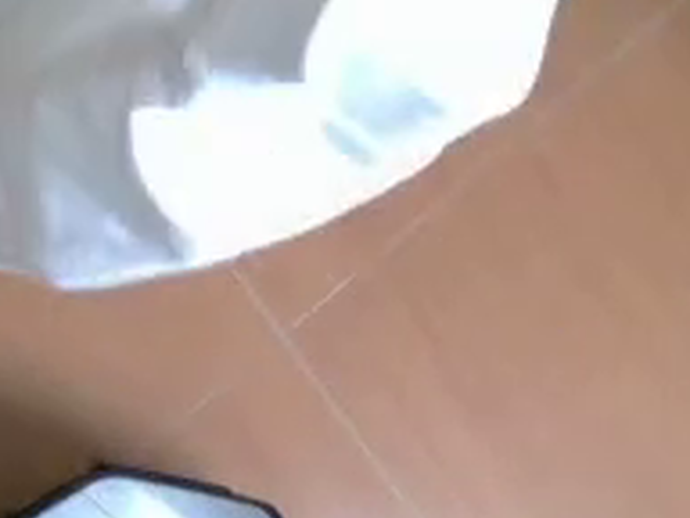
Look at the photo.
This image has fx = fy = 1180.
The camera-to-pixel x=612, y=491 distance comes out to 1.43 m.
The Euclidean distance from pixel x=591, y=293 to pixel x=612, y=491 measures 0.24 m.
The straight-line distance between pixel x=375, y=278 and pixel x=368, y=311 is 0.04 m.
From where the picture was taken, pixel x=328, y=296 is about 1.32 m away.
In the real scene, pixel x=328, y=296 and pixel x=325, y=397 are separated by 0.11 m, point to point.
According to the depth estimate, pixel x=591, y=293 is 1.47 m from the camera.
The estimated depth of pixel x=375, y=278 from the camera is 1.35 m.
